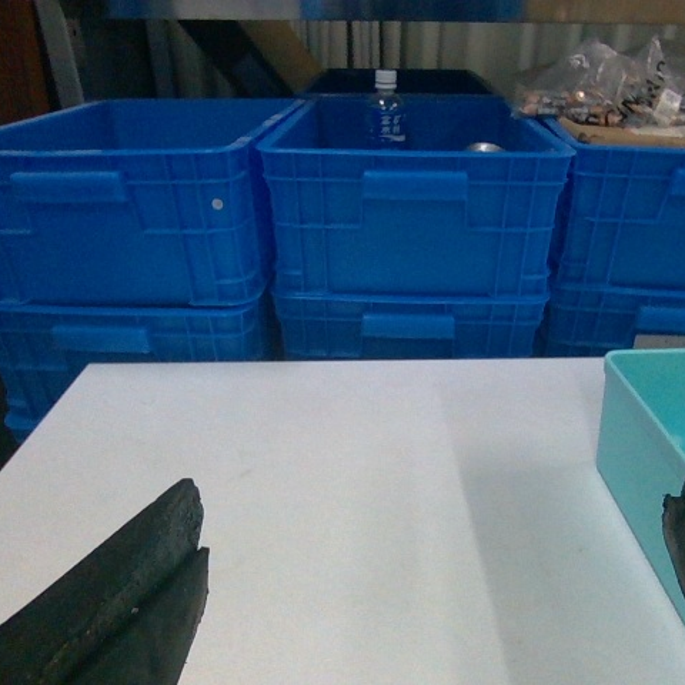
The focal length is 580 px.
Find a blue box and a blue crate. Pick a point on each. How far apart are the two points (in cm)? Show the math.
Blue box: pixel (658, 217), depth ≈ 61.4 cm
Blue crate: pixel (433, 220), depth ≈ 58.4 cm
Offset across the image ≈ 24.3 cm
Depth offset = 61.4 - 58.4 = 3.0 cm
Distance = √(offset across the image² + depth offset²) = √(24.3² + 3.0²) = 24.5 cm
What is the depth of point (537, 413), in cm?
53.1
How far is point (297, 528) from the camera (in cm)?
41.2
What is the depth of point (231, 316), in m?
0.592
